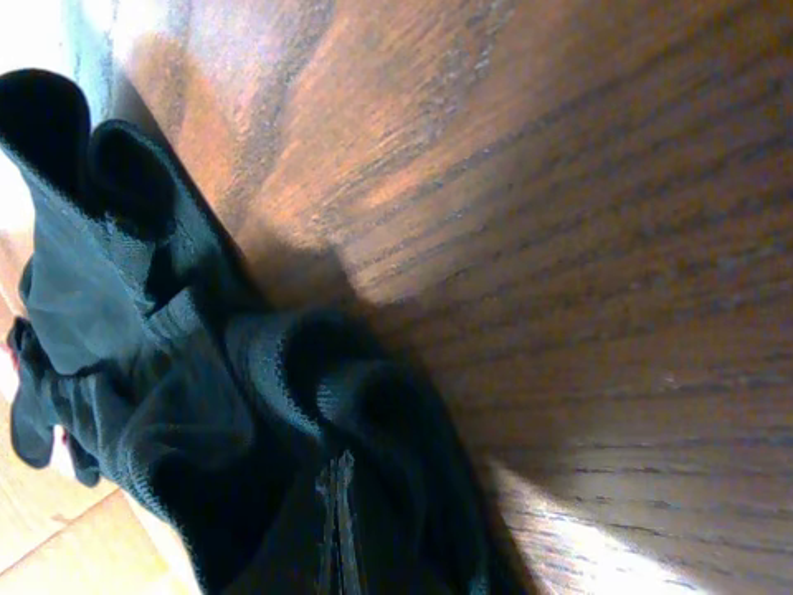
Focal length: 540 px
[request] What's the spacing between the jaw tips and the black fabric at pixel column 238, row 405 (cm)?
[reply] The fingertips are 2.8 centimetres from the black fabric at pixel column 238, row 405.
